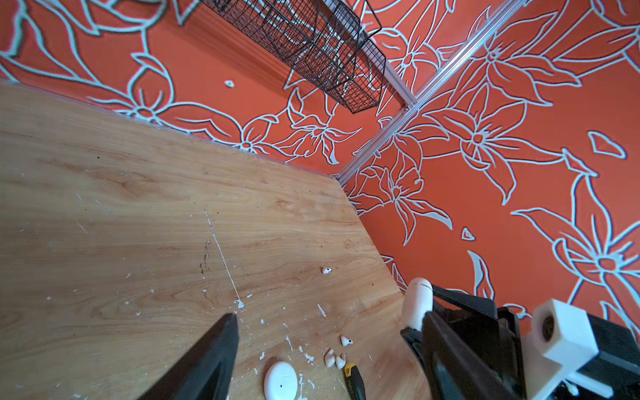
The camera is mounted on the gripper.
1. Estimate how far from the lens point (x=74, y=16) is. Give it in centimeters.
About 34.3 cm
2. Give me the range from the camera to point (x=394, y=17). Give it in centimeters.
About 54.4 cm
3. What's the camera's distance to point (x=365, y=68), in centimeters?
About 62.6 cm
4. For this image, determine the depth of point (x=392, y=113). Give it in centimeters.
About 84.1 cm
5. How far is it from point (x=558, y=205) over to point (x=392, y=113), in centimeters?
About 53.6 cm
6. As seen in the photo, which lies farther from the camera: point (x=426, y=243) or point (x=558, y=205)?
Point (x=426, y=243)
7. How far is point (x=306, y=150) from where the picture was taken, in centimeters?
About 79.1 cm
